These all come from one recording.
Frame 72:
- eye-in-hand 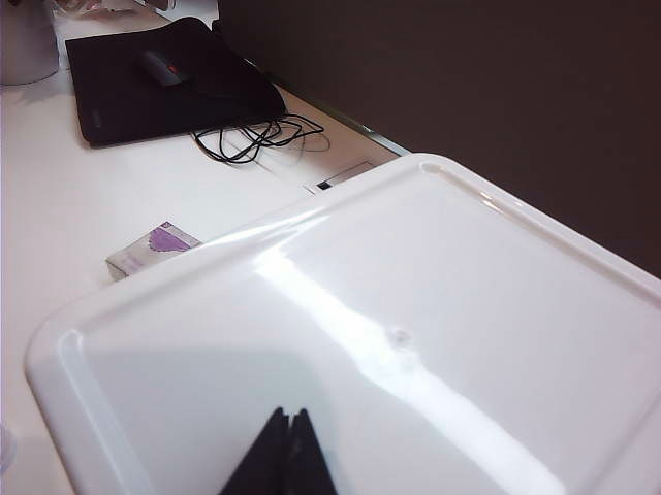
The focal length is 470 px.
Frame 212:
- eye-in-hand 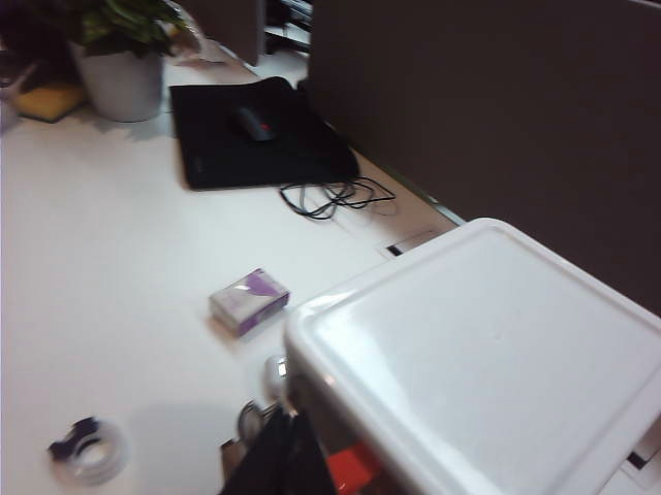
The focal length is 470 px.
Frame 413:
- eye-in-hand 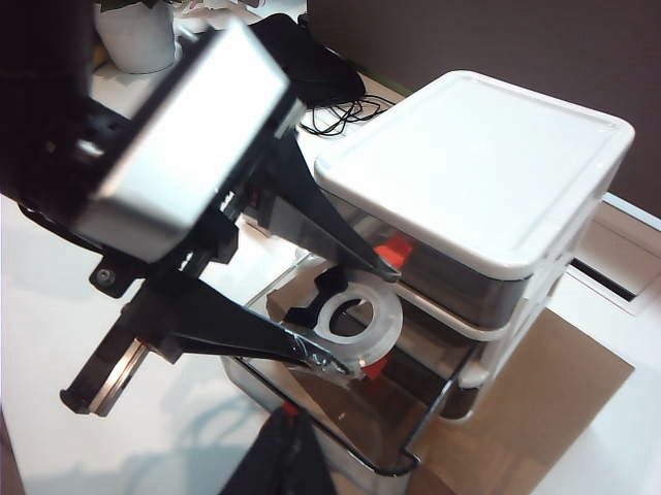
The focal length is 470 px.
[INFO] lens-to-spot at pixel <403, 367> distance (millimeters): 312
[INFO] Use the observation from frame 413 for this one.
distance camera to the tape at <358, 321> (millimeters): 227
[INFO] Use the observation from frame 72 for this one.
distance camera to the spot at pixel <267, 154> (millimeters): 632
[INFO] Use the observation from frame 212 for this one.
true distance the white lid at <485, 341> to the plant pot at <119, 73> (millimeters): 761
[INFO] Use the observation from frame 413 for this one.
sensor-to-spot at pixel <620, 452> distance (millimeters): 395
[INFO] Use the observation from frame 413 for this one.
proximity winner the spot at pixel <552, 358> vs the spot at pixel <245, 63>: spot at pixel <245, 63>
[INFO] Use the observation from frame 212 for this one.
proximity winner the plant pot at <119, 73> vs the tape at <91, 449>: tape
